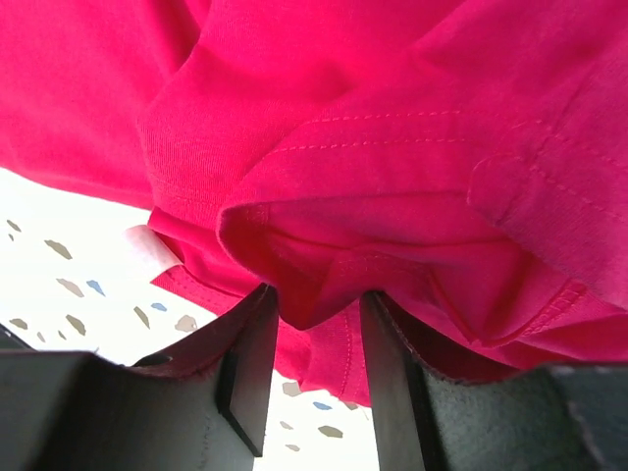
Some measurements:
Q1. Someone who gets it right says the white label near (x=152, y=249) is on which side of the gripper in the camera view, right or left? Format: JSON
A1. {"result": "left"}

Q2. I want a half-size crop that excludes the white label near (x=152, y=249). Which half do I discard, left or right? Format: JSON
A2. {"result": "left"}

